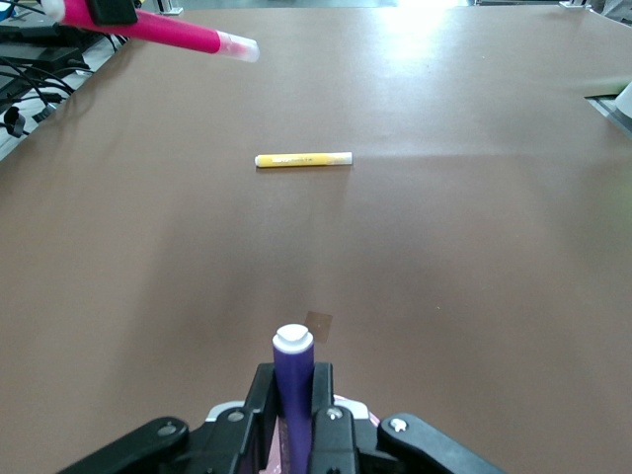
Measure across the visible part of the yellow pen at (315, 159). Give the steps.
True size ~ 13.5 cm
Edges: (255, 161), (351, 158)
Size in the image = sqrt((351 - 255)**2 + (161 - 158)**2) = 96 px
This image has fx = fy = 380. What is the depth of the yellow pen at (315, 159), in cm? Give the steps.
Distance from the camera = focal length * true size / size in the image = 380 * 13.5 / 96 = 53.4 cm
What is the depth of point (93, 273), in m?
0.400
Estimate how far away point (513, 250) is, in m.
0.412
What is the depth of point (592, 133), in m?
0.582
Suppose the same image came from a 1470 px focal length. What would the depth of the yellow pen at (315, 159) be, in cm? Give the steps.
Distance from the camera = focal length * true size / size in the image = 1470 * 13.5 / 96 = 206.7 cm
